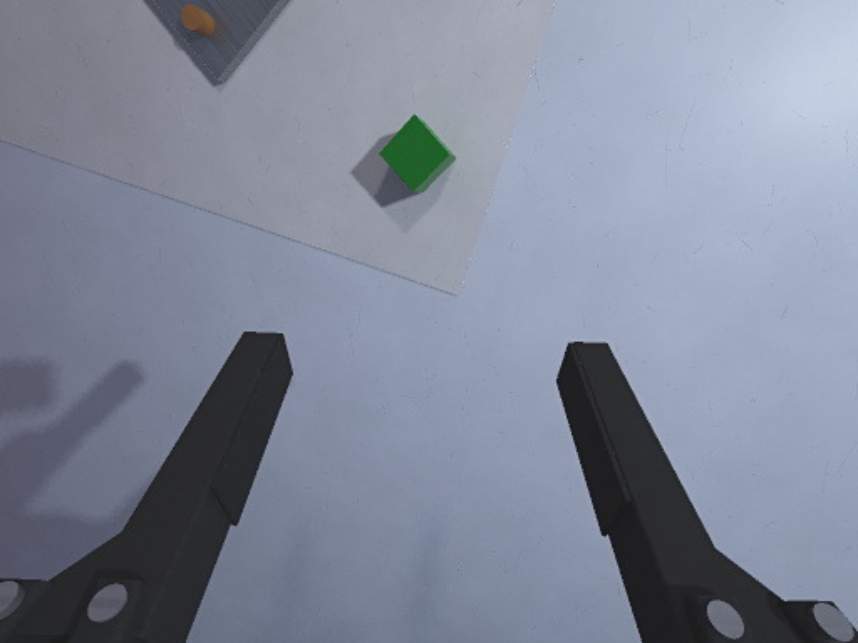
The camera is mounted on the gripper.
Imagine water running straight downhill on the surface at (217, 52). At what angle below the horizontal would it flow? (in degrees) 0
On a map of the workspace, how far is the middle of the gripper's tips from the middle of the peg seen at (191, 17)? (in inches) 9.2
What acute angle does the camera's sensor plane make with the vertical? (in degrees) 70
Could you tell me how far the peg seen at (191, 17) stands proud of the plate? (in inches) 0.5
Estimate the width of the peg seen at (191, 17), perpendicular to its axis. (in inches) 0.5
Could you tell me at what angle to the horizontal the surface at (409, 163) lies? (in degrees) 0
